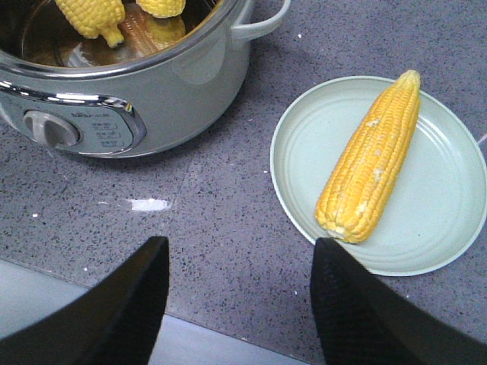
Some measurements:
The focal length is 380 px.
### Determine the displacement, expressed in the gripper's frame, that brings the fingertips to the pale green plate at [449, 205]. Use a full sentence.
In the end effector's own frame, reaching the pale green plate at [449, 205] takes a move of 7.5 inches to the right, 3.3 inches down and 8.3 inches forward.

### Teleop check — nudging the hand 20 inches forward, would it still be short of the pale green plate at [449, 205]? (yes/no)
no

